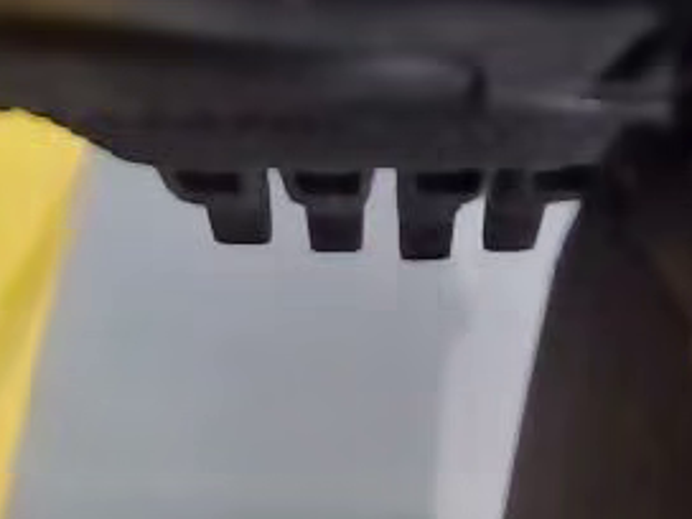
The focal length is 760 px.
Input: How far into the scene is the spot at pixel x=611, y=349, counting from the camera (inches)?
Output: 1.9
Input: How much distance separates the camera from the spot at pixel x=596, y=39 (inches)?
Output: 1.8
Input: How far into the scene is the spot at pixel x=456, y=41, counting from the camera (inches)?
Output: 1.8
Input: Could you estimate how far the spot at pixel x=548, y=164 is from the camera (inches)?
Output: 2.7
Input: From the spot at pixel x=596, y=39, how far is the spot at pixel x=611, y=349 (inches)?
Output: 0.8
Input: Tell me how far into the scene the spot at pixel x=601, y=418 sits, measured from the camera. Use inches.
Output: 1.9
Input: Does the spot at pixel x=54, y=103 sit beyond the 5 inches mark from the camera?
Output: No
